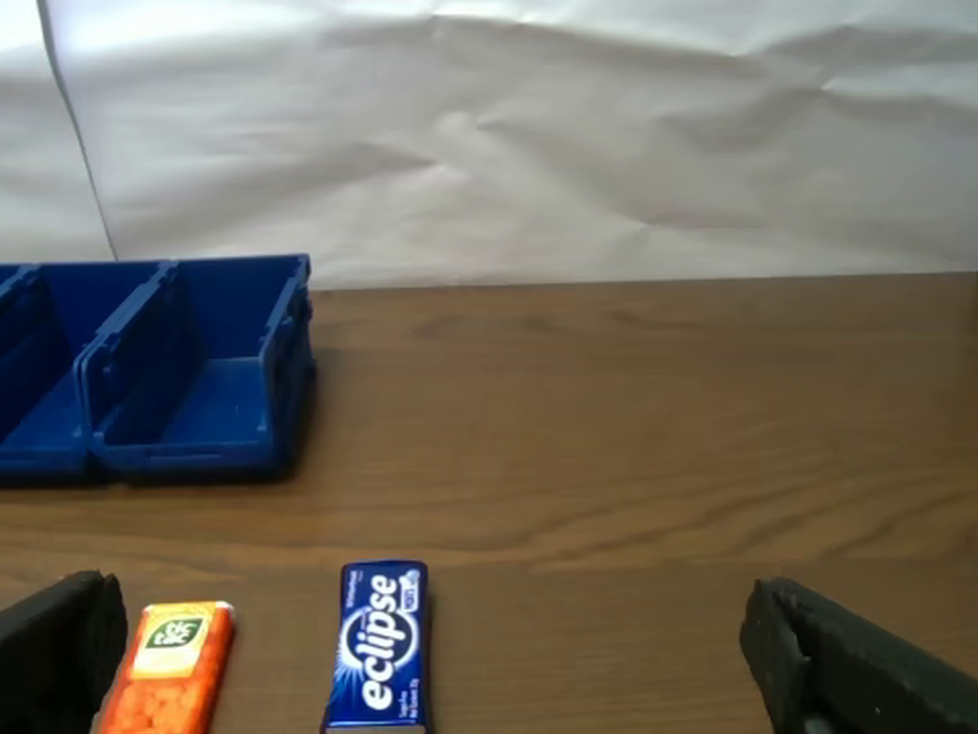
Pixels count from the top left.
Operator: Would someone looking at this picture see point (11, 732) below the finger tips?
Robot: Yes
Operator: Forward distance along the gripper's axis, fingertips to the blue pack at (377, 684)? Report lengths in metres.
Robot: About 0.089 metres
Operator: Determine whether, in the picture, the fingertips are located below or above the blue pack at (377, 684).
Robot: Above
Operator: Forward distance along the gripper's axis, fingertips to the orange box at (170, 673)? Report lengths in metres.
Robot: About 0.097 metres
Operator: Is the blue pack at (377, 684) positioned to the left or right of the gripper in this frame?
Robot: Left
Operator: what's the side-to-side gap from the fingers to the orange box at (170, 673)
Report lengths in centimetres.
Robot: Left by 10.8 centimetres
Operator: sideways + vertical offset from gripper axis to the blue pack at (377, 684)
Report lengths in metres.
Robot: Left by 0.025 metres, down by 0.144 metres
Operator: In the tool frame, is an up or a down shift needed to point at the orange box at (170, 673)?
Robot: Down
